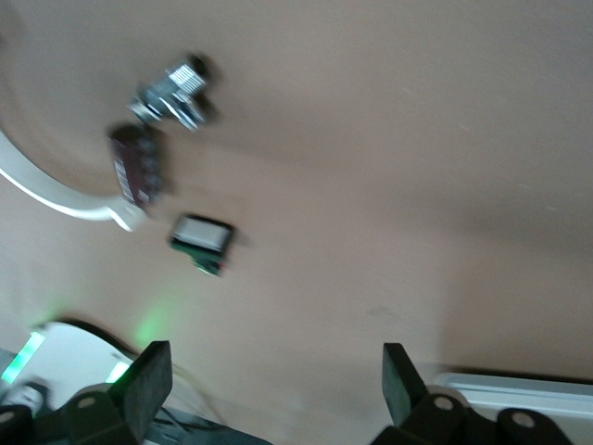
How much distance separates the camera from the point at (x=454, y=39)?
18.7 centimetres.

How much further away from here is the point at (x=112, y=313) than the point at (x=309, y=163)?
23.6 centimetres.

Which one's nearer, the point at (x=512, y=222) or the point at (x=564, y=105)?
The point at (x=564, y=105).

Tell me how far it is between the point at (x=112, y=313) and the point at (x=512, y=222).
49.2 centimetres.

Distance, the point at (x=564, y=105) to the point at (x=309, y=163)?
15.4 centimetres.

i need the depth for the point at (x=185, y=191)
30.7 centimetres.

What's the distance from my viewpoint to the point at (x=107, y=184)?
32.7 centimetres.

